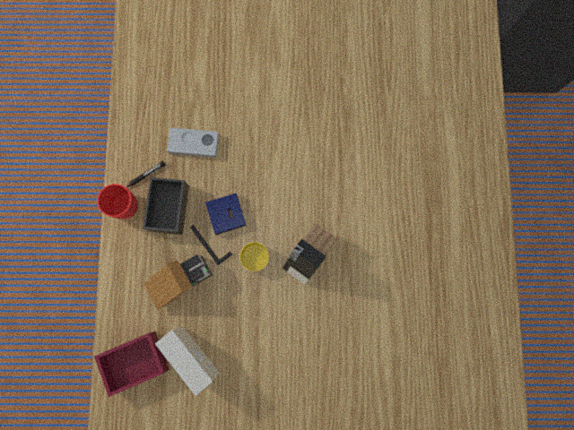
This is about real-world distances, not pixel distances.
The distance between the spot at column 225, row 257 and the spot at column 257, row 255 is 6 cm.
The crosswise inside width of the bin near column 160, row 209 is 5 cm.
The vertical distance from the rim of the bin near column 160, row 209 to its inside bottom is 4 cm.
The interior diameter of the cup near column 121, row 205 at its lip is 5 cm.
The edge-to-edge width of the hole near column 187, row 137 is 2 cm.
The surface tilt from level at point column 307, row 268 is 71 degrees.
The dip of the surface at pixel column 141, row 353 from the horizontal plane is 0 degrees.
